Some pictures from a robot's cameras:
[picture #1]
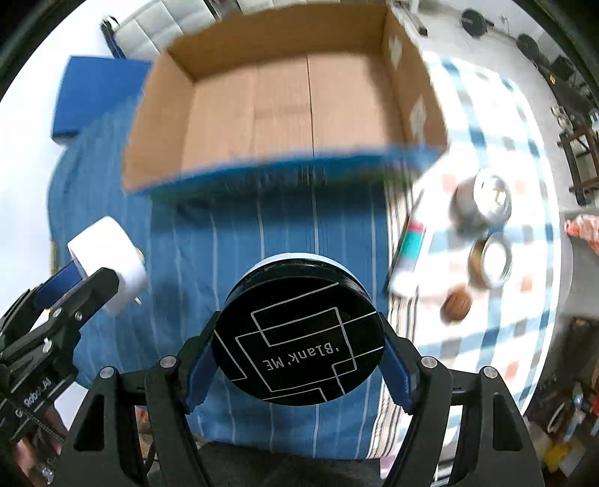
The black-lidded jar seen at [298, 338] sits 0.086m from the camera.
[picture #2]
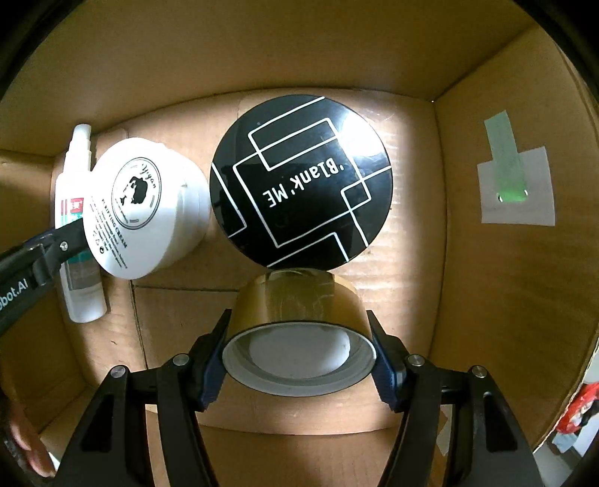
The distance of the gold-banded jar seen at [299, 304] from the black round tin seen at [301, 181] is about 0.043m.
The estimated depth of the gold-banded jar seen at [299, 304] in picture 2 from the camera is 0.074m.
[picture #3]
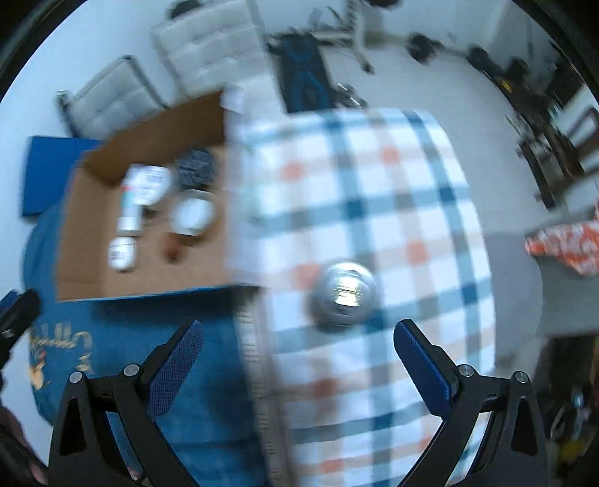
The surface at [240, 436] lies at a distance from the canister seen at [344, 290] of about 0.261m.
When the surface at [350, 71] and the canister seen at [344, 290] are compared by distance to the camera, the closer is the canister seen at [344, 290].
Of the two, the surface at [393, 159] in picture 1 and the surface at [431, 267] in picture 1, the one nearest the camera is the surface at [393, 159] in picture 1.
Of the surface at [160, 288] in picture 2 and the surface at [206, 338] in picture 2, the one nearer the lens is the surface at [206, 338] in picture 2.
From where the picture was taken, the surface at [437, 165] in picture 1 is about 0.236m away.
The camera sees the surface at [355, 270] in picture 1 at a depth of 0.255m.
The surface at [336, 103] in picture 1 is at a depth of 0.257m.
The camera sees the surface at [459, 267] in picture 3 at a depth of 0.262m.
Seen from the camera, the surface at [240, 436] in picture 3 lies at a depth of 0.248m.
